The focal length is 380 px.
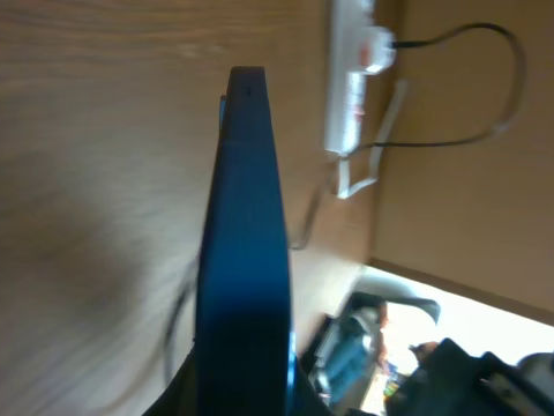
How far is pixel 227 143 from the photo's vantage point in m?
0.097

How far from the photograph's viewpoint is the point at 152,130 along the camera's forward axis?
0.219 m

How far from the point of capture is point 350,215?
2.255 feet

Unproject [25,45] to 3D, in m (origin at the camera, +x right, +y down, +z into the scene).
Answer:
(-0.103, -0.067, 0.146)

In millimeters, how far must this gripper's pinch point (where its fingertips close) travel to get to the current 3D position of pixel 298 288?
435

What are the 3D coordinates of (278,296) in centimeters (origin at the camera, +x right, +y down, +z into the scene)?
(0.0, 1.5, 6.4)

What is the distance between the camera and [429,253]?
0.924 m

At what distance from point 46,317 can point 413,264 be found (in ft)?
2.970

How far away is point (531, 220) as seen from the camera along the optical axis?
785 mm

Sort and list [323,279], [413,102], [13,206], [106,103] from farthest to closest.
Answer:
1. [413,102]
2. [323,279]
3. [106,103]
4. [13,206]

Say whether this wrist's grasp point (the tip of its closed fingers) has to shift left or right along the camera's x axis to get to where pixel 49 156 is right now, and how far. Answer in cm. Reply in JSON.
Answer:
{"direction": "left", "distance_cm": 9.7}

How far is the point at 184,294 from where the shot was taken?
0.281m

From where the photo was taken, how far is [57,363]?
0.191m

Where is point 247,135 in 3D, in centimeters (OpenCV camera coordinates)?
(-0.8, -1.9, 10.1)

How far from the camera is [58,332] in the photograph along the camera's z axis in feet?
0.615

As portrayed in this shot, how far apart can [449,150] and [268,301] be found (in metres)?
0.839

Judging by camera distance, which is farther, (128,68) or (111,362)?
(111,362)

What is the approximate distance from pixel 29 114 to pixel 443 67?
30.89 inches

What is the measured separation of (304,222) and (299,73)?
186 mm

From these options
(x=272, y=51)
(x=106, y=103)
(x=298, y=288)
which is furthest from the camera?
(x=298, y=288)

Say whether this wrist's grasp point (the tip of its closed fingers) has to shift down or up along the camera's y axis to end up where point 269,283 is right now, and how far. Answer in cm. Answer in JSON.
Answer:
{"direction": "up", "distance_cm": 2.1}

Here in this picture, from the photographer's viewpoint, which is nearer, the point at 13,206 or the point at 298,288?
the point at 13,206

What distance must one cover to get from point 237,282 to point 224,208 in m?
0.019

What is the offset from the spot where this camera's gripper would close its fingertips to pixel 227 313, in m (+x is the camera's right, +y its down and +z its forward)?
(-0.001, -0.016, -0.031)

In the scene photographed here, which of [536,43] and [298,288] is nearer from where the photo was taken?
[298,288]

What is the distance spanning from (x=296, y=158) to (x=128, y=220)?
238mm

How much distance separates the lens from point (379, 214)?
950 mm
